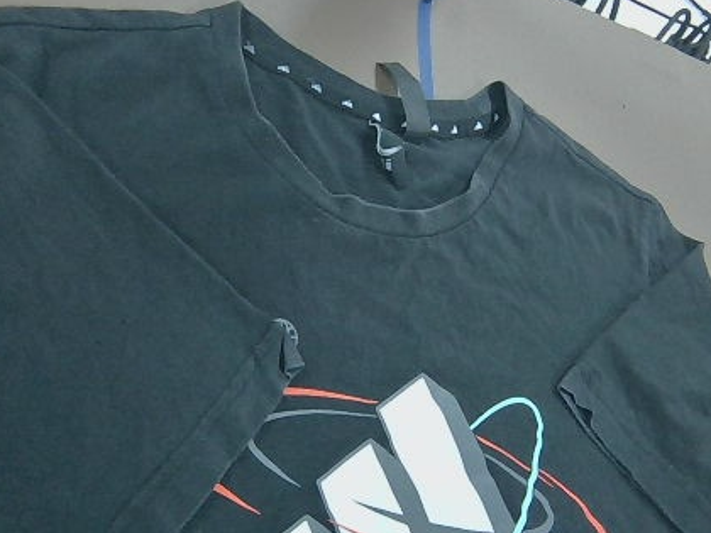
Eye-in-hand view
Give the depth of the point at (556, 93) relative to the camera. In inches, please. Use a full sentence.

From where the picture was taken, the point at (556, 93) is about 22.1 in away.

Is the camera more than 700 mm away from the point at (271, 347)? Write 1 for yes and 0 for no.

0

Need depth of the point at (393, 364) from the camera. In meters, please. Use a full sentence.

Seen from the camera, the point at (393, 364) lies at a depth of 0.404 m.

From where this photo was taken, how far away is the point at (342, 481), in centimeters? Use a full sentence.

Measured from the camera, the point at (342, 481) is 36.6 cm away.

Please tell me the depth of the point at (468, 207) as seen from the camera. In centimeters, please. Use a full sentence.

Measured from the camera, the point at (468, 207) is 46.6 cm away.

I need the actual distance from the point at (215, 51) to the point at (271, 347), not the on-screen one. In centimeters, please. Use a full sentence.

The point at (271, 347) lies at a distance from the point at (215, 51) of about 15.5 cm.

